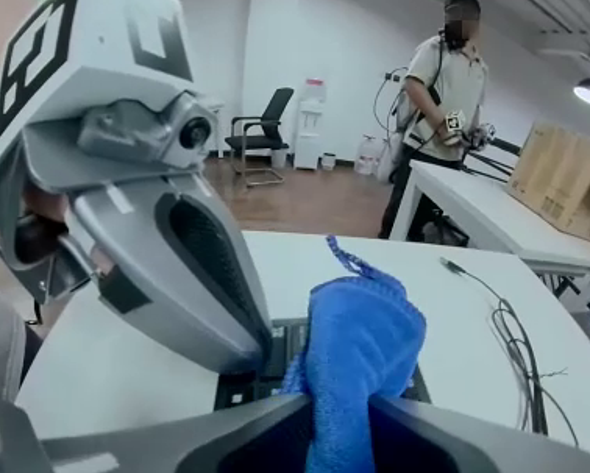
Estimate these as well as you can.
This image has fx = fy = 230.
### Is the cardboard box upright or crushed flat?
The cardboard box is upright and not crushed flat.

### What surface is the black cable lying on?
The black cable is lying on a white tabletop.

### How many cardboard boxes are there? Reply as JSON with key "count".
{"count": 1}

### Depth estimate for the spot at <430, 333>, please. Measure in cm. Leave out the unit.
16.8

